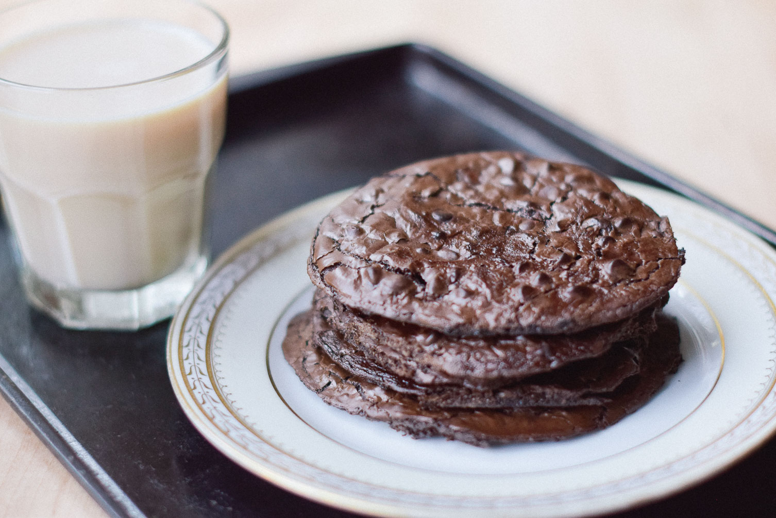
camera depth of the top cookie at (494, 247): 0.310m
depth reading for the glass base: 0.363m
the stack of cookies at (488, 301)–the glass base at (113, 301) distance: 0.129m
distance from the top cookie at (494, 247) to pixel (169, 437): 0.099m
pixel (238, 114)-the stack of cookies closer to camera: the stack of cookies
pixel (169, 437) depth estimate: 0.316m
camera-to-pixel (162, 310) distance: 0.369m
